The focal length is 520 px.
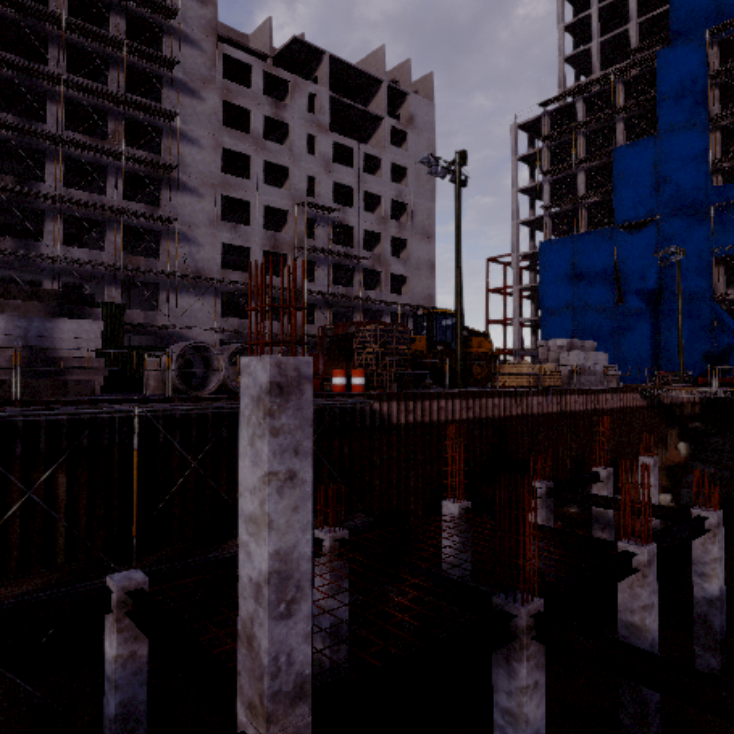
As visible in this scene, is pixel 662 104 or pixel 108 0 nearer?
pixel 108 0

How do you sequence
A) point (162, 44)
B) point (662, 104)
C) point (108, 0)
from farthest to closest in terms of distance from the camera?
point (662, 104), point (162, 44), point (108, 0)

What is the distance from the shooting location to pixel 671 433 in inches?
1615

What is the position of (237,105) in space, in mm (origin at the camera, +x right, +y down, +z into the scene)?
(-11120, -22319, 42660)

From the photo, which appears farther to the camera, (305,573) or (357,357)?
(357,357)

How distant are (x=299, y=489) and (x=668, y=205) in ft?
186

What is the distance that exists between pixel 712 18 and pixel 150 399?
64.9 metres

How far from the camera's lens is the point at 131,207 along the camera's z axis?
1425 inches

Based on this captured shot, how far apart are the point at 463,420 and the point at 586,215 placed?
44.9 meters

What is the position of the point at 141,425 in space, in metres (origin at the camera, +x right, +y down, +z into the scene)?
(-6.23, 1.59, 13.59)

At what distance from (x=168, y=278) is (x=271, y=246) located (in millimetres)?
10381

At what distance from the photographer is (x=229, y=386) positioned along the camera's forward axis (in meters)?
16.2

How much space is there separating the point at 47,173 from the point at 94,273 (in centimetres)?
710

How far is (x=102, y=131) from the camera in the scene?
37.6m

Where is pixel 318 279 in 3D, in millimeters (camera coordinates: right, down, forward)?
(-4758, -8268, 48380)

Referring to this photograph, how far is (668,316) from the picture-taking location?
5160cm

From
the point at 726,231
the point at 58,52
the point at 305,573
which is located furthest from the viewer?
the point at 726,231

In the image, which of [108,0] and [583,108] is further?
[583,108]

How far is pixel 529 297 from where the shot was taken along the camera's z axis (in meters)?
75.0

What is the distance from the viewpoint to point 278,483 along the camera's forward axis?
18.1 feet

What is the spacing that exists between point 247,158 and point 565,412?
111ft

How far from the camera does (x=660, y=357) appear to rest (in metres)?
52.1

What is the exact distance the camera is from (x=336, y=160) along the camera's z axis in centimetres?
5574
